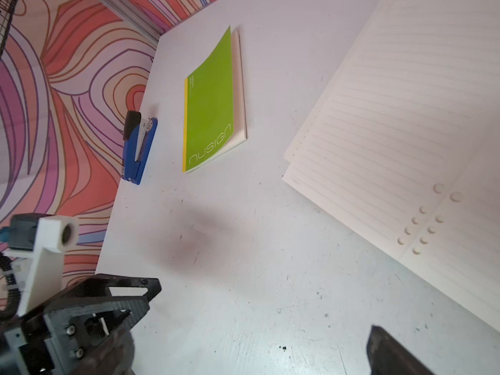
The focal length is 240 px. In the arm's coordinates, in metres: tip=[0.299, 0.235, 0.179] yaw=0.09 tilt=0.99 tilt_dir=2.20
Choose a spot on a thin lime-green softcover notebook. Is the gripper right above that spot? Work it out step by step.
Thin lime-green softcover notebook: at (211, 100)
Going straight down, the gripper lands at: (367, 316)
Offset right in the image ≈ -0.216 m
Offset up in the image ≈ 0.328 m
Image right, in the arm's axes = (cos(yaw), sin(yaw)) = (cos(0.09), sin(0.09)) = (0.996, 0.090)
Image up, in the arm's axes = (-sin(yaw), cos(yaw)) = (-0.090, 0.996)
Move = offset right × image right + offset up × image up = -0.216 × (0.996, 0.090) + 0.328 × (-0.090, 0.996) = (-0.245, 0.307) m
Target = tip + move = (0.299, 0.235) + (-0.245, 0.307) = (0.054, 0.542) m
Distance to move = √((-0.245)² + 0.307²) = 0.393 m
Lined up (within 0.02 m)? 0.393 ≥ 0.02, so no
